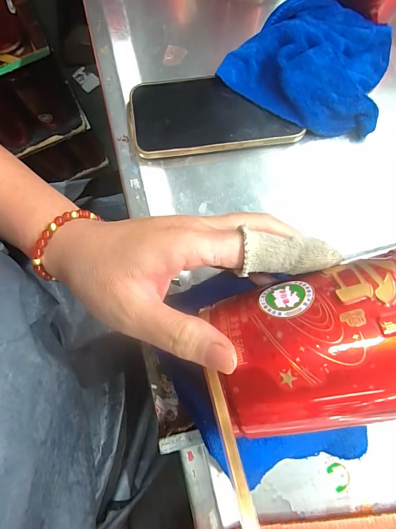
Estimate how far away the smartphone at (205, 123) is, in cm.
30.6
